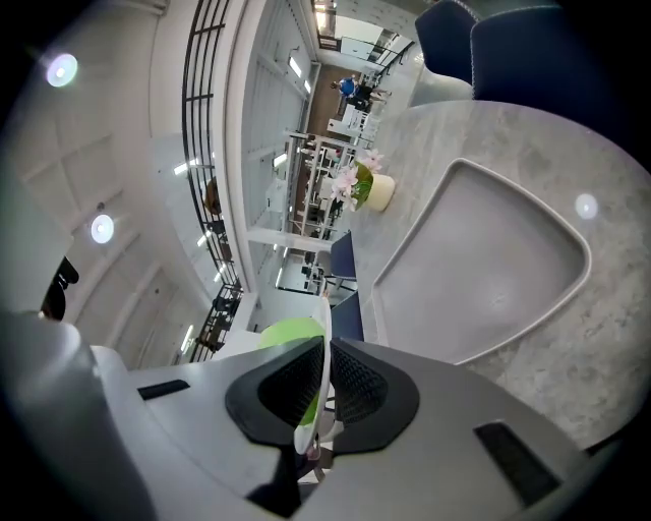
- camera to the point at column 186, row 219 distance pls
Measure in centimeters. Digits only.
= 388.1
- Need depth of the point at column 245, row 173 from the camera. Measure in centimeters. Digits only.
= 234.6
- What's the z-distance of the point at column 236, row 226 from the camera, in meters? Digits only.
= 2.936
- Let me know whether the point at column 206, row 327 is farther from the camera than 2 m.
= yes
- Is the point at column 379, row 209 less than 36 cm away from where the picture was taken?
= no
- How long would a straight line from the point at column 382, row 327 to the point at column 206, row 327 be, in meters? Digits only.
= 5.313
